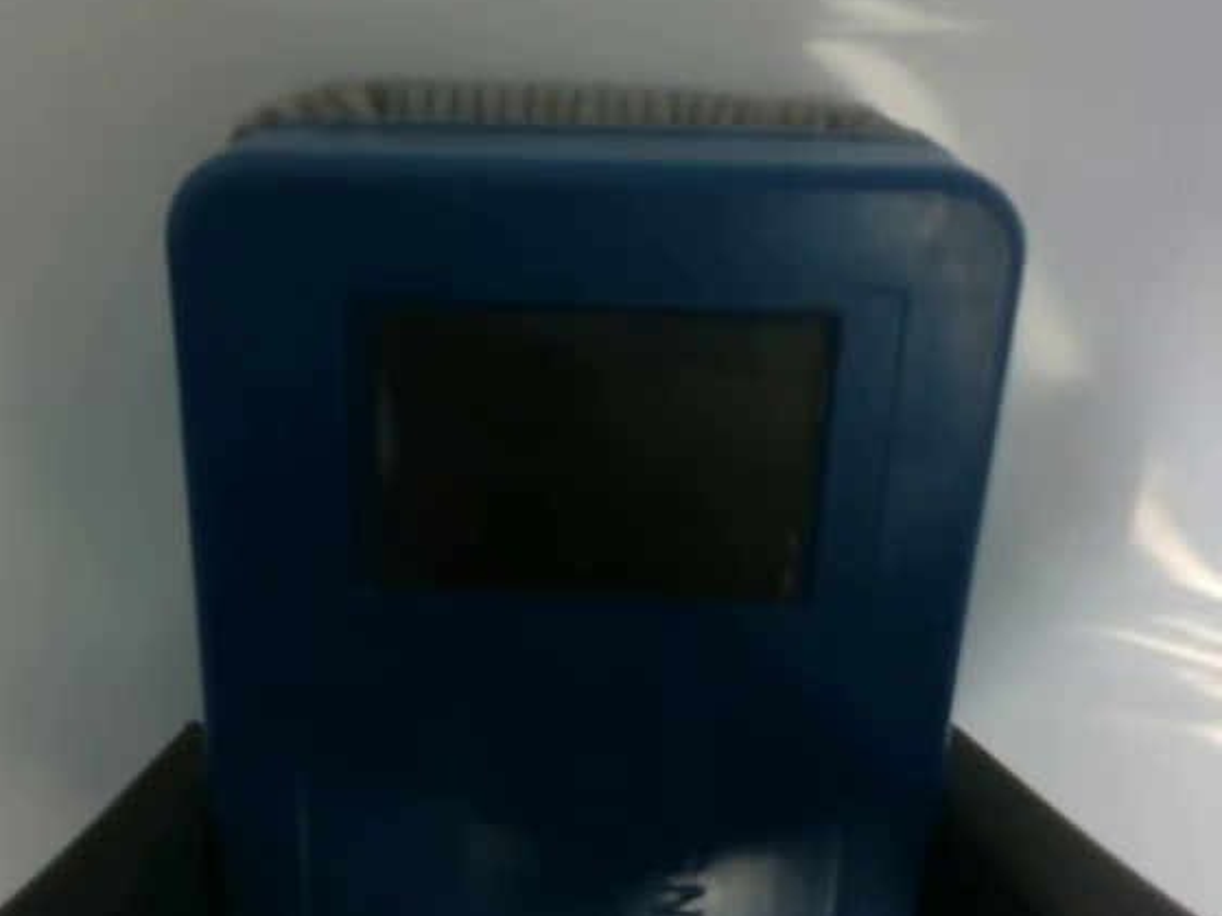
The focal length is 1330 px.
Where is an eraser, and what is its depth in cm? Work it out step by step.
Position in the image: (589, 534)
Edges: (195, 559), (971, 559)
Size in the image = 971 - 195 = 776 px
Physical size ~ 5.4 cm
Distance from the camera = focal length * physical size / size in the image = 1330 * 5.4 / 776 = 9.3 cm
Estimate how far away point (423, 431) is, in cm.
9.0
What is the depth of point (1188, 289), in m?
0.117
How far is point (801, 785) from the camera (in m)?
0.098
